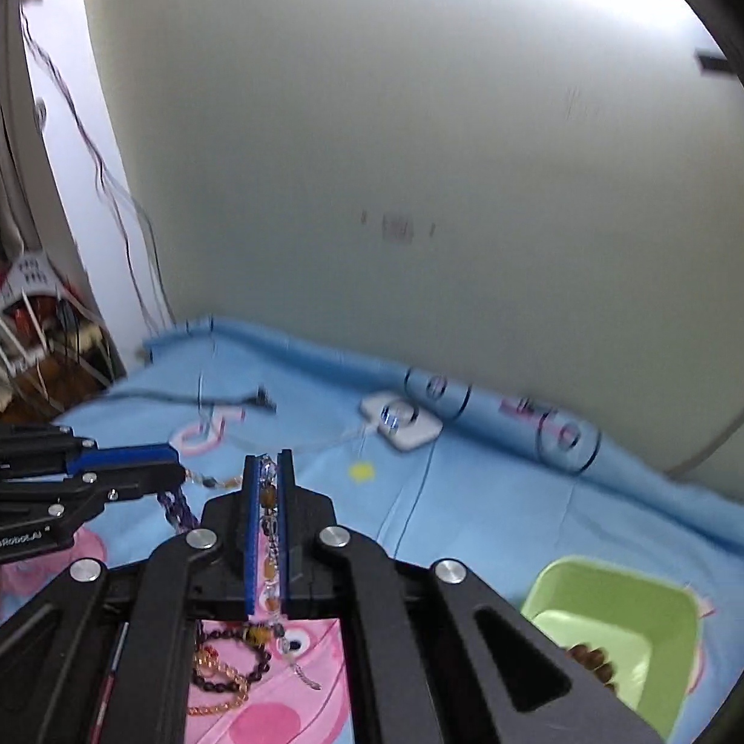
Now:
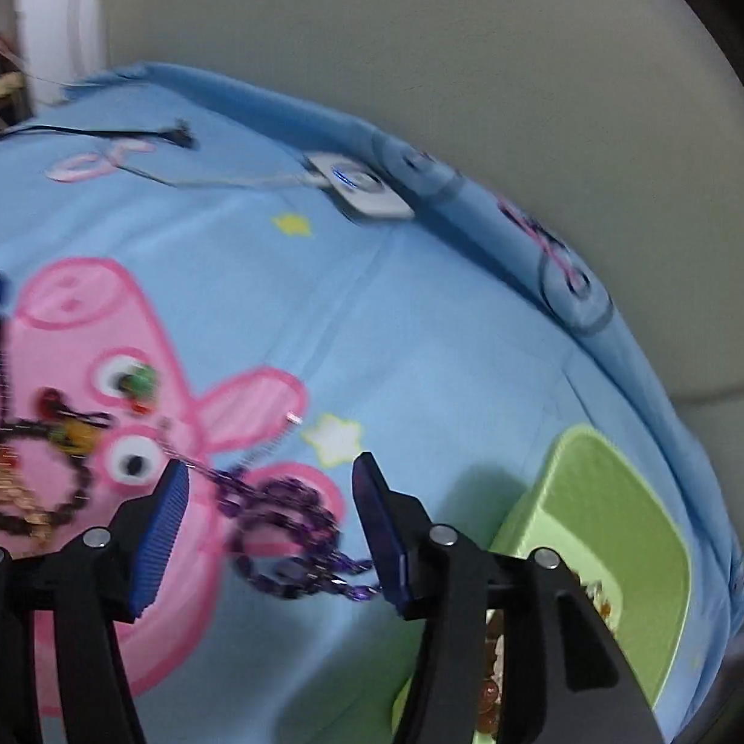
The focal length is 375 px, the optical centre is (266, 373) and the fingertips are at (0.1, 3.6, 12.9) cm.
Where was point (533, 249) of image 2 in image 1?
[531, 429]
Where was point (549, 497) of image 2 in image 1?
[553, 600]
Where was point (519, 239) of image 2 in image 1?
[519, 426]
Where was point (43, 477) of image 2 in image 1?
[237, 659]
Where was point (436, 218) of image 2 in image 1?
[459, 427]
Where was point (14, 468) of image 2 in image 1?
[217, 656]
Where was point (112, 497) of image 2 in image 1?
[283, 663]
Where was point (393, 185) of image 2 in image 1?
[424, 407]
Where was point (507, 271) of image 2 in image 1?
[516, 450]
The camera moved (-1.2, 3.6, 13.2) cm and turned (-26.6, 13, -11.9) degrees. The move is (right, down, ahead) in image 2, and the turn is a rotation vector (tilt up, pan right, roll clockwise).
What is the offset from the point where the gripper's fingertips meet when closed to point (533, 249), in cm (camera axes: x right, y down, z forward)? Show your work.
In image 1: (531, 429)
Lens distortion: too large to triangulate
Estimated depth ≈ 20.3 cm
Right of the camera ≈ 18.8 cm
Down from the camera ≈ -8.7 cm
Offset = (right, down, depth) − fingertips = (18.8, -8.7, 20.3) − (0.1, 3.6, 12.9) = (18.7, -12.3, 7.4) cm
Between the fingers? no
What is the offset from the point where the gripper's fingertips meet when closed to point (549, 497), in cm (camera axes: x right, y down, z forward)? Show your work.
In image 1: (553, 600)
Lens distortion: too large to triangulate
Estimated depth ≈ 14.0 cm
Right of the camera ≈ 14.2 cm
Down from the camera ≈ 6.2 cm
Offset = (right, down, depth) − fingertips = (14.2, 6.2, 14.0) − (0.1, 3.6, 12.9) = (14.1, 2.6, 1.1) cm
Between the fingers? no
